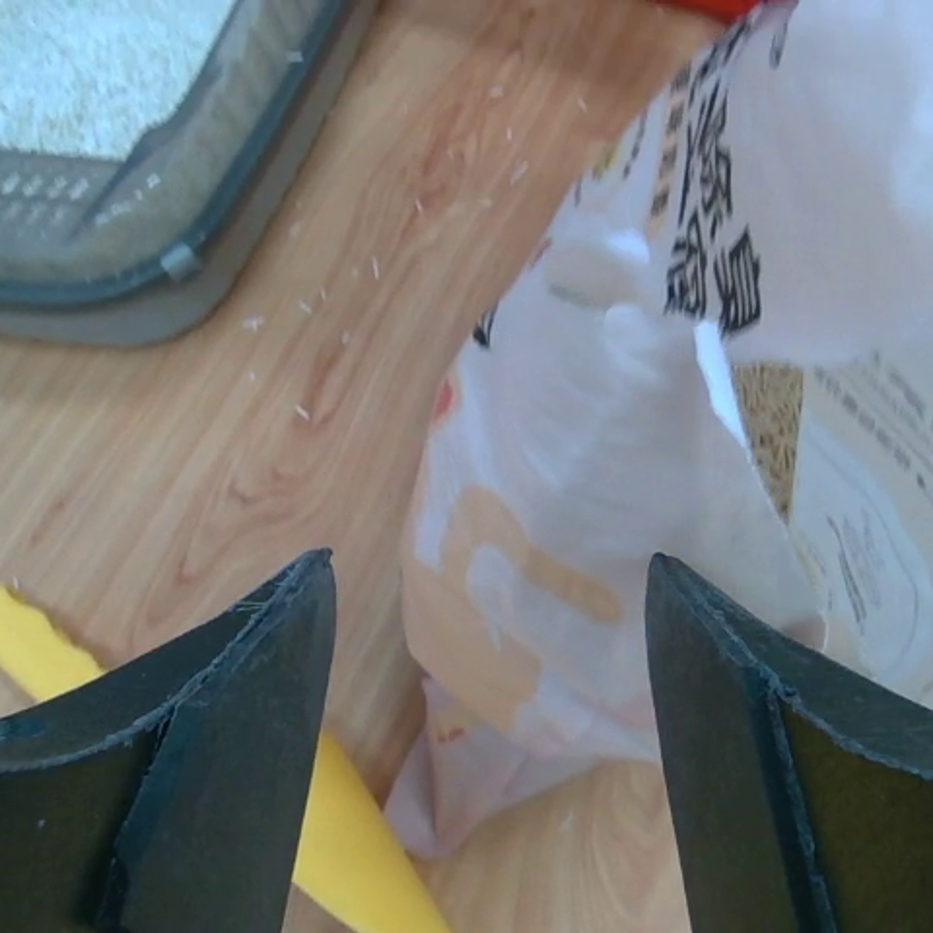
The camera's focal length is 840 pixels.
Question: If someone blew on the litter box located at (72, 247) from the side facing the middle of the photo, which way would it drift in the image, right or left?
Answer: left

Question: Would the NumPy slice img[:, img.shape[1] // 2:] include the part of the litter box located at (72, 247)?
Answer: no

